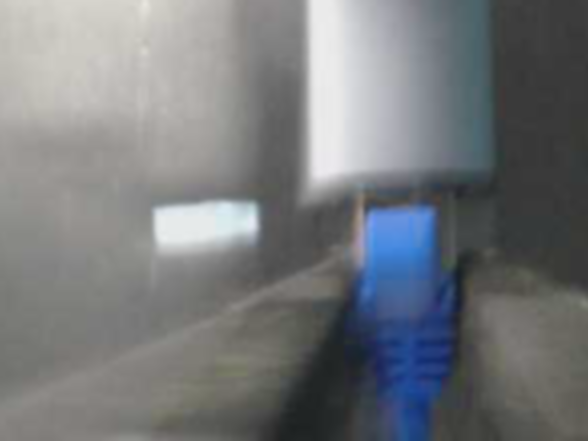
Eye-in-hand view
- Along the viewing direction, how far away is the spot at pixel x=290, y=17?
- roughly 0.241 meters
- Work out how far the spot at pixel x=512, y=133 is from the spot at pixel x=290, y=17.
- roughly 0.046 meters
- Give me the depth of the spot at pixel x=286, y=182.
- roughly 0.236 meters
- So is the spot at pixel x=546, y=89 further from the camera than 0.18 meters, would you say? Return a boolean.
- true
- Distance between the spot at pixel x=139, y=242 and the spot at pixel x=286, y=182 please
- roughly 0.028 meters
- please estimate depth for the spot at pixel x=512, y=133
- roughly 0.232 meters
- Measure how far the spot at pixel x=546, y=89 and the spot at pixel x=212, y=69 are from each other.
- roughly 0.061 meters
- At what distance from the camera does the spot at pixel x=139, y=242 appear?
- roughly 0.238 meters
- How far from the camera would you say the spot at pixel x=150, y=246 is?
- roughly 0.237 meters
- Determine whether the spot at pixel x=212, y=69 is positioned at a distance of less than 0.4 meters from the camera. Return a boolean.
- true
